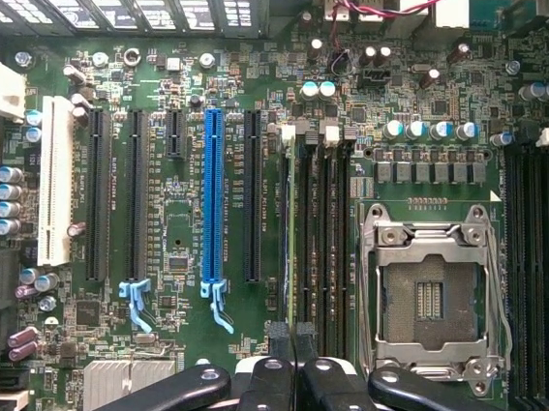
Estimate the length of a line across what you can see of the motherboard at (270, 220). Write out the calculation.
Real size ≈ 27.4 cm
Edge pixels: (7, 229), (511, 213)
Size in pixels = sqrt((511 - 7)^2 + (229 - 213)^2) = 504 px
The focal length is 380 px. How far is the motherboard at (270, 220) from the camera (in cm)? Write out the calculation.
Distance from the camera = focal length * real size / size in pixels = 380 * 27.4 / 504 = 20.7 cm
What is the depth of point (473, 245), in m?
0.205
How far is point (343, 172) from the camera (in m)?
0.209
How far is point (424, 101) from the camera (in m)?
0.214
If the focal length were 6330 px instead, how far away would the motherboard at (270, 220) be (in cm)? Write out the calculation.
Distance from the camera = focal length * real size / size in pixels = 6330 * 27.4 / 504 = 344.1 cm
